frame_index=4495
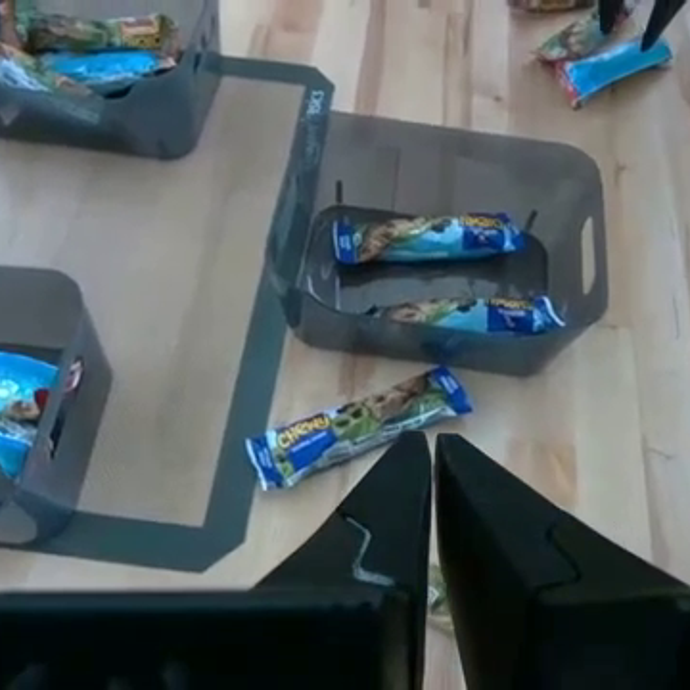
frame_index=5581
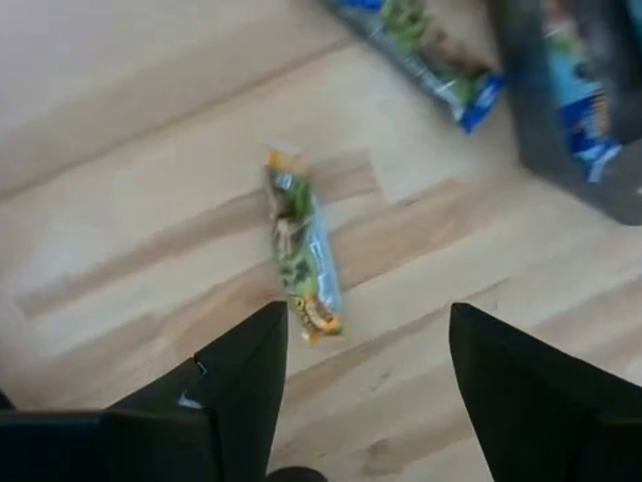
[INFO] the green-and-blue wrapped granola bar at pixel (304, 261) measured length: 4.7 inches
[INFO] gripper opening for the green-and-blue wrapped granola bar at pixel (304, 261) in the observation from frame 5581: 1.4 inches
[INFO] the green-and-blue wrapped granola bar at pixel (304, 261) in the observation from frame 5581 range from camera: 10.3 inches
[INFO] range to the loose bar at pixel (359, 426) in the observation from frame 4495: 14.4 inches
